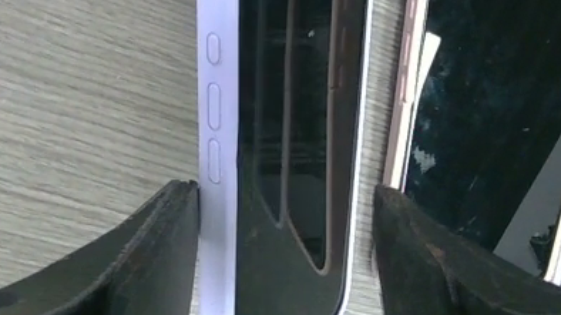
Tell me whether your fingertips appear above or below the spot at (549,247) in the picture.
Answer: above
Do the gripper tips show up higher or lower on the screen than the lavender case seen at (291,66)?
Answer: lower
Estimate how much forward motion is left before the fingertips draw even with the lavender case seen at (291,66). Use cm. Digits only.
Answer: 3.2
